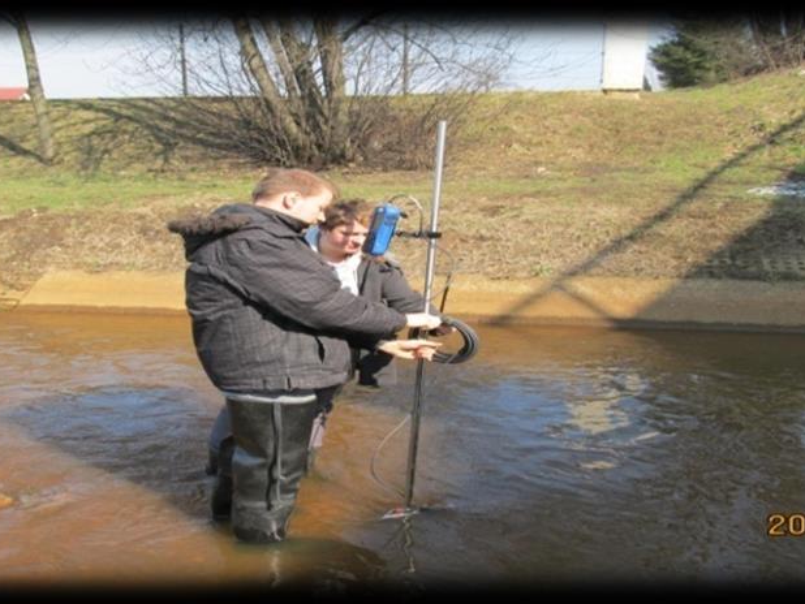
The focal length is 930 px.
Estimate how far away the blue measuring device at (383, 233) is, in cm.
419.5
